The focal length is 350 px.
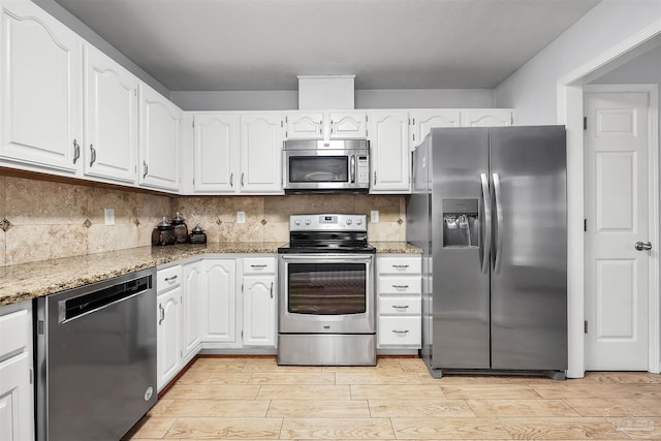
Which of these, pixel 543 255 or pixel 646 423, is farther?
pixel 543 255

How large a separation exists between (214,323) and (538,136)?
9.30 feet

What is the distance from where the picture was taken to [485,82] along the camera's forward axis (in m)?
3.48

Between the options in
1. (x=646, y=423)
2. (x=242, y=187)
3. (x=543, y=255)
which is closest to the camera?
(x=646, y=423)

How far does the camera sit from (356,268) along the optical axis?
2.84 metres

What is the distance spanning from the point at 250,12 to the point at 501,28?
1.73 meters

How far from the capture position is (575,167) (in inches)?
100

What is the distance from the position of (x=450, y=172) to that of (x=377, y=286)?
1064 mm

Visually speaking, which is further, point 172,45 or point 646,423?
point 172,45

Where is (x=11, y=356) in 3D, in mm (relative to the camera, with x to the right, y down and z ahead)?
(-1042, 446, 1160)

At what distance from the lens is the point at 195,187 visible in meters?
3.25

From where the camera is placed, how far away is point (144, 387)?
1.93 metres

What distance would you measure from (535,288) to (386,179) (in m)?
1.46

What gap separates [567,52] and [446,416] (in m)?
2.59

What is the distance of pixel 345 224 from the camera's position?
3387 mm

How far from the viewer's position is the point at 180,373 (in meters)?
2.63

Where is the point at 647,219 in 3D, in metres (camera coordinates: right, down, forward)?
(2.31, -0.01, 2.59)

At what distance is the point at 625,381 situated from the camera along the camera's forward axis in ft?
8.21

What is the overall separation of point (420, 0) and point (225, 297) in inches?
100

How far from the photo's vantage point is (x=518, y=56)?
9.62ft

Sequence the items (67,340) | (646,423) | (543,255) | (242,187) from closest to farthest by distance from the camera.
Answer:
(67,340), (646,423), (543,255), (242,187)

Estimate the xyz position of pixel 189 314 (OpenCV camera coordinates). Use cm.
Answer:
(-105, 70, 264)

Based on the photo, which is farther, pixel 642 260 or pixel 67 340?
pixel 642 260
